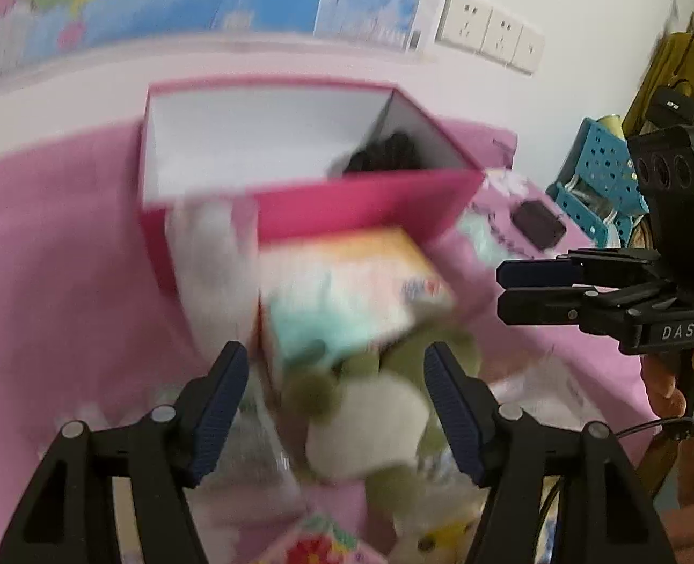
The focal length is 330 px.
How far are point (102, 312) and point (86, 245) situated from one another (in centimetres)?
8.3

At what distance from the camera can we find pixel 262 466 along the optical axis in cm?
16.1

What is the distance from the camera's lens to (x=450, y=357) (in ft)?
0.329

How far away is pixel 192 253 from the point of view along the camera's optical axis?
12.9 centimetres

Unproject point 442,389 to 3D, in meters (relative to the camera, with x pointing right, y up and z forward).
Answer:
(0.029, -0.033, 0.093)

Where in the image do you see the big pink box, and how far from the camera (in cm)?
[363, 206], 23.0 cm

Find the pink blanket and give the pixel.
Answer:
(26,304)

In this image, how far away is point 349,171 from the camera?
334 millimetres

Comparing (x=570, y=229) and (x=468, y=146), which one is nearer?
(x=570, y=229)

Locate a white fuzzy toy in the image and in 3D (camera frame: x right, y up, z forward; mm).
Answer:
(213, 255), at (-58, 11, 135)

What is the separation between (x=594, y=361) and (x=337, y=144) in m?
0.396

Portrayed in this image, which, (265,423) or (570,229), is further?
(570,229)

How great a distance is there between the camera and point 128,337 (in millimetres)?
191

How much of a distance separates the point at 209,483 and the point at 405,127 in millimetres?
383

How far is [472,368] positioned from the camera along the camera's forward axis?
6.89 inches

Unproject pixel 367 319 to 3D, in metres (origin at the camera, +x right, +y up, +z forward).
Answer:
(0.011, -0.021, 0.184)

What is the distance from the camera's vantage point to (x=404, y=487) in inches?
5.29

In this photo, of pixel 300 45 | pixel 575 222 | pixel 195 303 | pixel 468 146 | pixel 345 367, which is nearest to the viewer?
pixel 195 303

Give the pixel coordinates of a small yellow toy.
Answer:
(433, 544)

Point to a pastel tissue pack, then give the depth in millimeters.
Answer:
[352, 292], 192 millimeters

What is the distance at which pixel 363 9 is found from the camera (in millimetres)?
289

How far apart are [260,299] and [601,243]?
891mm
